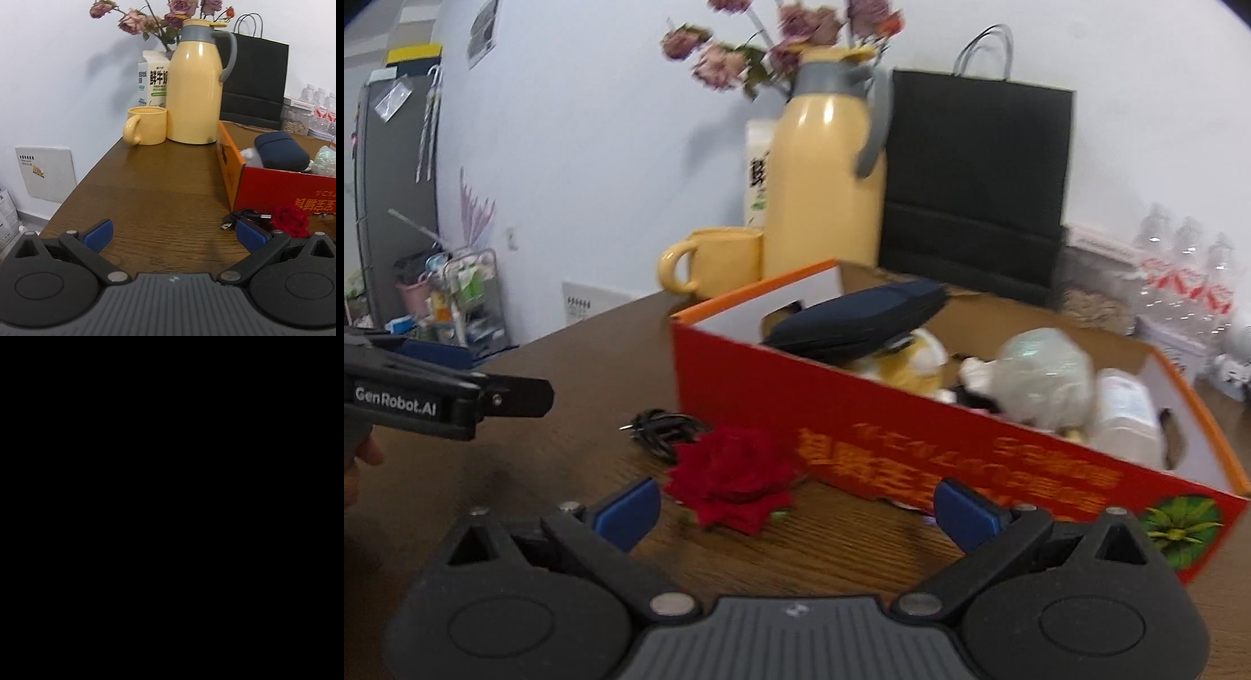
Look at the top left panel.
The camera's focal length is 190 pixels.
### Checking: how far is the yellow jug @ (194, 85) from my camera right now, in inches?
Approx. 15.9 inches

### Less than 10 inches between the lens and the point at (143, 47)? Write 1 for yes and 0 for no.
0

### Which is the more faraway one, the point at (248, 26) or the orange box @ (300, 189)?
The point at (248, 26)

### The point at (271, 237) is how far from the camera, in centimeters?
Approx. 9.2 centimeters

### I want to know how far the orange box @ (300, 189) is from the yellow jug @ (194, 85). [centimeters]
Approx. 31.2 centimeters

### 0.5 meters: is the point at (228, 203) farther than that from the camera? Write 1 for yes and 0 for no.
0

